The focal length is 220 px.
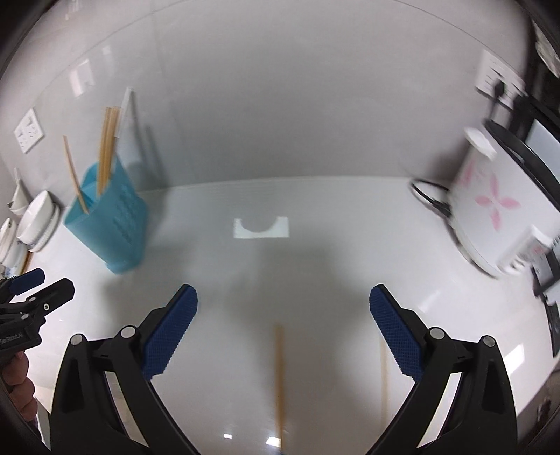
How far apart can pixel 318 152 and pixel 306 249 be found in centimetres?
17.0

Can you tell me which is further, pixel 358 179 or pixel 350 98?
pixel 358 179

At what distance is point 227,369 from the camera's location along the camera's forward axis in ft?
0.676

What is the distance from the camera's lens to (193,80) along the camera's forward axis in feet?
0.785

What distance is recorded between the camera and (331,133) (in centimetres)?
32.5

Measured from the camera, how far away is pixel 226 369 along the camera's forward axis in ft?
0.677

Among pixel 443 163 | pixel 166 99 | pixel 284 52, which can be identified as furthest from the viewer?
pixel 443 163

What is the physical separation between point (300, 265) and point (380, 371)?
7.00 inches

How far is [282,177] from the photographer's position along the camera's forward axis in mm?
397

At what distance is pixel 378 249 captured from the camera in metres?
0.300

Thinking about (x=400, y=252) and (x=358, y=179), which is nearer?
(x=400, y=252)

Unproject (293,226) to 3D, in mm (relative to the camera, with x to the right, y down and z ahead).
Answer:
(14, -3, 331)

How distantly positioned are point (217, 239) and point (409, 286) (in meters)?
0.293

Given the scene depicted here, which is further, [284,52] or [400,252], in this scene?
[400,252]

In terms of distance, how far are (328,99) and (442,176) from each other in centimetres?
31.9

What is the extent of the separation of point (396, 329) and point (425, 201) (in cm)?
37.2

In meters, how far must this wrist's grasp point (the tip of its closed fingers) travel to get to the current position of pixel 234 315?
0.154

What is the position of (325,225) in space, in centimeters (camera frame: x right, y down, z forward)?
(6.3, -0.4, 33.0)

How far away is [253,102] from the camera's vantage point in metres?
0.278

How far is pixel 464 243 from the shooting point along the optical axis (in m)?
0.264

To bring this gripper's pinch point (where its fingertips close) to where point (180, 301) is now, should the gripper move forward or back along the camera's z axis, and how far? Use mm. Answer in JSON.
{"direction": "back", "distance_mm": 39}

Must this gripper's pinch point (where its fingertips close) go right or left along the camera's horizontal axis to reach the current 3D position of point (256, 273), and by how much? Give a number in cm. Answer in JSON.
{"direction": "left", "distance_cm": 4.0}

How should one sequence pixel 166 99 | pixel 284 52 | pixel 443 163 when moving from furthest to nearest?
pixel 443 163 → pixel 166 99 → pixel 284 52

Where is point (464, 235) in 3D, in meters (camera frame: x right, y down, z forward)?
(0.292, 0.012, 0.260)

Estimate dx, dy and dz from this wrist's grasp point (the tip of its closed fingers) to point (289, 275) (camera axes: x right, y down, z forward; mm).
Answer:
(6, 26, 152)

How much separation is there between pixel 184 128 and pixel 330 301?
34.3cm

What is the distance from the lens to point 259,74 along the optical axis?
24.4 cm
